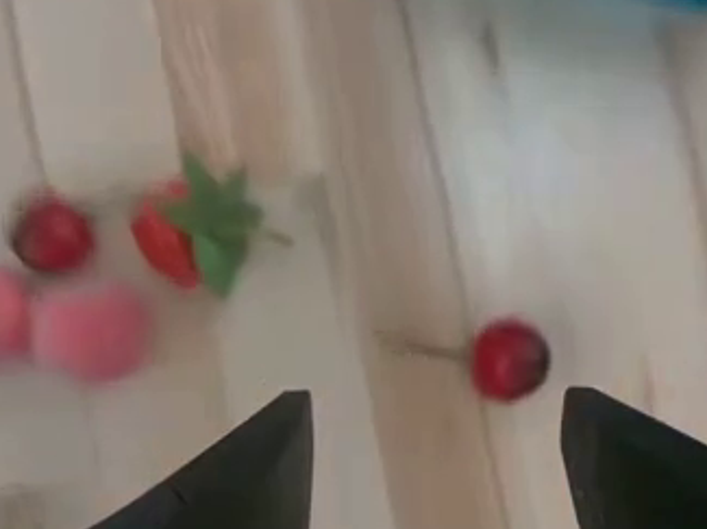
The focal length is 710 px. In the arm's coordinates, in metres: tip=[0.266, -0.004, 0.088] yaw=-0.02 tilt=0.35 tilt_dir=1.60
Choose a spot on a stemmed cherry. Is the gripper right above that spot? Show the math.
Stemmed cherry: at (512, 360)
Spot straight below the gripper: (412, 352)
Gap right in the image ≈ 0.028 m
Gap up in the image ≈ -0.001 m
Image right, in the arm's axes = (cos(yaw), sin(yaw)) = (cos(-0.02), sin(-0.02)) = (1.000, -0.020)
Image up, in the arm's axes = (-sin(yaw), cos(yaw)) = (0.020, 1.000)
Move = gap right × image right + gap up × image up = 0.028 × (1.000, -0.020) + (-0.001) × (0.020, 1.000) = (0.028, -0.002) m
Goal = tip + move = (0.266, -0.004) + (0.028, -0.002) = (0.294, -0.006) m
Distance to move = √(0.028² + (-0.002)²) = 0.028 m
Lined up (within 0.02 m)? 0.028 ≥ 0.02, so no
